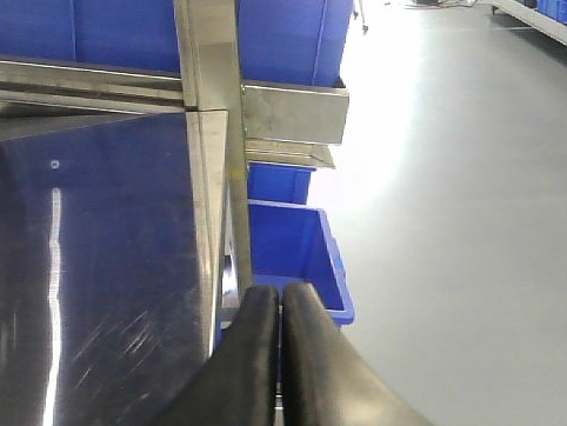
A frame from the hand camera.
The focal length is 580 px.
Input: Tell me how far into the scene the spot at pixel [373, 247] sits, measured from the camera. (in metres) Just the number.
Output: 1.80
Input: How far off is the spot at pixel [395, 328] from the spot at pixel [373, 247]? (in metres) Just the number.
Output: 0.36
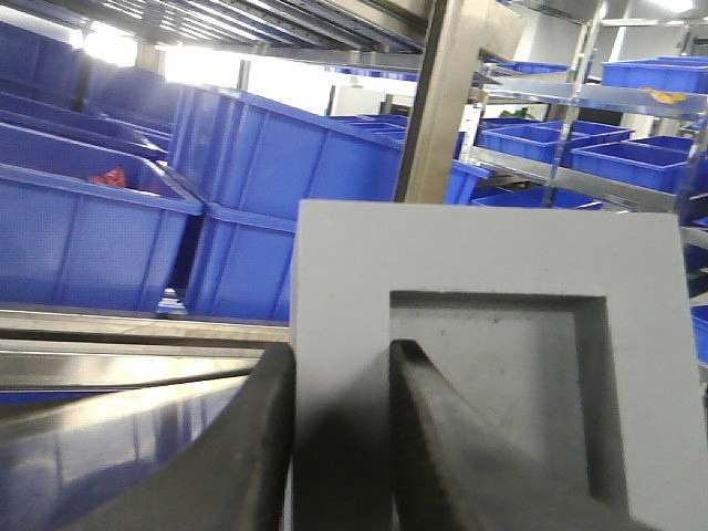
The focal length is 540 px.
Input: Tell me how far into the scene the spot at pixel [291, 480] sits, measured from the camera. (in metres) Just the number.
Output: 0.11
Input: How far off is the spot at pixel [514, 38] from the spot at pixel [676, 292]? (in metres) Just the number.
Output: 0.82
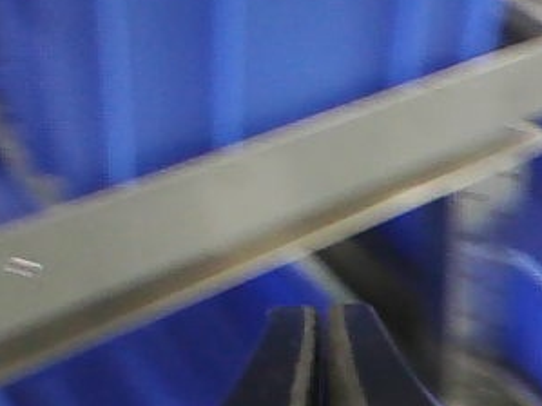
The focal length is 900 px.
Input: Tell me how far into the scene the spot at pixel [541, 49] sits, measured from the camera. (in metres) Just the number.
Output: 0.64
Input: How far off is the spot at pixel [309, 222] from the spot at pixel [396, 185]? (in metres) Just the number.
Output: 0.07
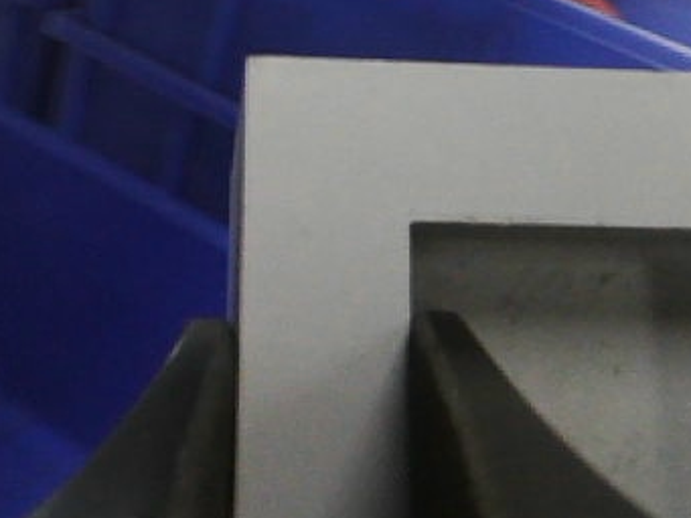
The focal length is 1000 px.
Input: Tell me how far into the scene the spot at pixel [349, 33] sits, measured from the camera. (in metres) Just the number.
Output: 0.60
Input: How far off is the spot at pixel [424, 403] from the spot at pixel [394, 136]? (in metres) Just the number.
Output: 0.03
